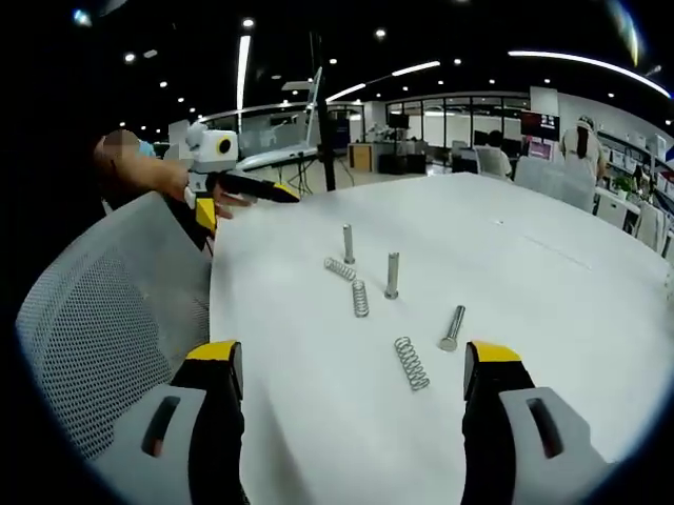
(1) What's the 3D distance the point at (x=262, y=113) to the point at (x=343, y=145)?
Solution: 2.38 m.
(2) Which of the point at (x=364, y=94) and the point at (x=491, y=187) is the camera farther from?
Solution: The point at (x=364, y=94).
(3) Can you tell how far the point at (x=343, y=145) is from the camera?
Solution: 5.52 m.
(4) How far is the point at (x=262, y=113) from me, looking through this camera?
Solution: 4.74 m.
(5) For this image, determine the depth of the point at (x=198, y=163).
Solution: 0.26 m.
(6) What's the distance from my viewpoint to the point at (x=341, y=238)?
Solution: 0.42 m.
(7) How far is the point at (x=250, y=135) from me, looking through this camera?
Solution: 4.74 m.
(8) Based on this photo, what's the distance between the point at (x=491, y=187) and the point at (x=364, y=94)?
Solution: 5.95 m.
